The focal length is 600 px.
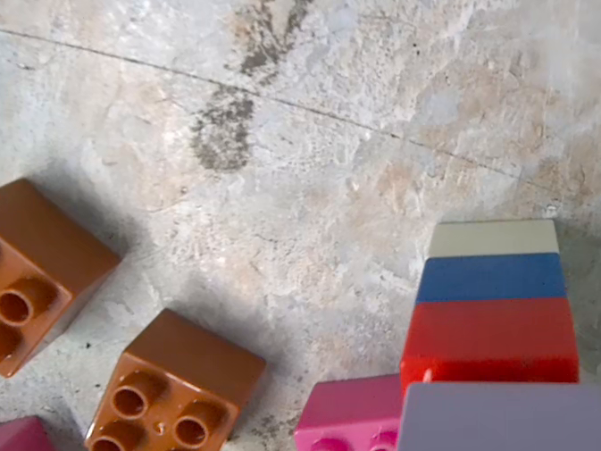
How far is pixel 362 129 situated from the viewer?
0.152 m

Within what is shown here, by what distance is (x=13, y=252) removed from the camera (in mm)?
169

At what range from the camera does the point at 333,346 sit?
0.584 feet

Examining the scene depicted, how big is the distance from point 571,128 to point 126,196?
0.116m

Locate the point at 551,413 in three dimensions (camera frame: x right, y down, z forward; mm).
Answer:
(38, 27, 87)

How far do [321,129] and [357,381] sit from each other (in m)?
0.068

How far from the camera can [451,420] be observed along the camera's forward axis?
90mm

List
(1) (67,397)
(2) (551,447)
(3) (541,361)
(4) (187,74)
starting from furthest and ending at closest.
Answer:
1. (1) (67,397)
2. (4) (187,74)
3. (3) (541,361)
4. (2) (551,447)

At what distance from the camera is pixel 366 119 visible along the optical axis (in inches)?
5.94

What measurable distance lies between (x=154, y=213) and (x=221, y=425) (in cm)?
5.4

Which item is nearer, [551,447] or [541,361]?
[551,447]

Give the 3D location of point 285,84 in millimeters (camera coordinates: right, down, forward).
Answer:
(-3, -33, 154)

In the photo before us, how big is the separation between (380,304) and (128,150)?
0.245 feet

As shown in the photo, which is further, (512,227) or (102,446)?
(102,446)

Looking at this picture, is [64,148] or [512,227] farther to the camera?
[64,148]

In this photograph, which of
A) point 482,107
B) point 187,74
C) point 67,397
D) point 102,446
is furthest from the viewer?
point 67,397

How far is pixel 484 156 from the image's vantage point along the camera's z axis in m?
0.145

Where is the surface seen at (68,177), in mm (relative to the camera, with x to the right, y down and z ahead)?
(-56, -13, 181)

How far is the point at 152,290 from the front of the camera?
188 mm

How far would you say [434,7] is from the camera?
135 millimetres

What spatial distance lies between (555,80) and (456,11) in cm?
2.8

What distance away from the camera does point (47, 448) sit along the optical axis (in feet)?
0.711

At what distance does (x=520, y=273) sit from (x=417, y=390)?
0.143ft
